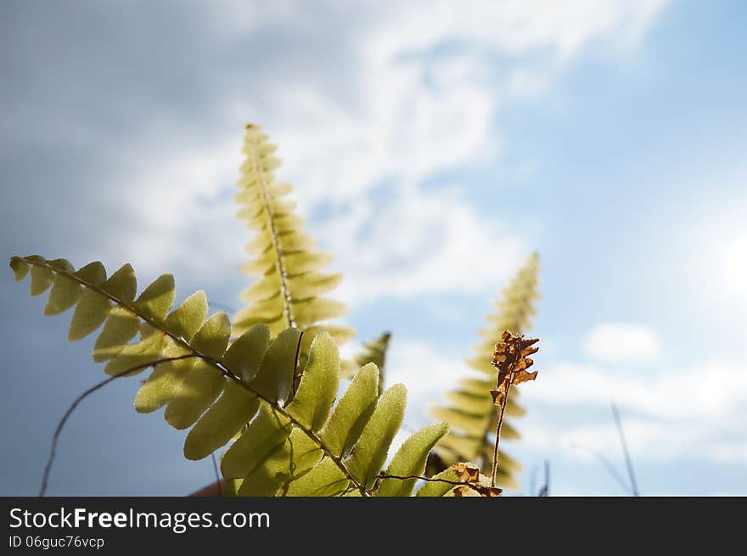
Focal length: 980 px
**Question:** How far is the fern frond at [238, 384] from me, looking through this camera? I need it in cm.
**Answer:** Depth: 23.9 cm.

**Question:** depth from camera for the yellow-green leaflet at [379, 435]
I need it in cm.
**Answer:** It's about 24.1 cm away.

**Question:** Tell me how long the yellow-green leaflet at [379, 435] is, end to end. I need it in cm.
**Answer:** I'd put the yellow-green leaflet at [379, 435] at 2.6 cm.

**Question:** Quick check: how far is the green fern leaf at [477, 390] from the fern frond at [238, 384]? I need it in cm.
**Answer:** Somewhere around 16.7 cm.

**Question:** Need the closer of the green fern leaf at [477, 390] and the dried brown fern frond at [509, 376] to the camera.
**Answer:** The dried brown fern frond sits closer.

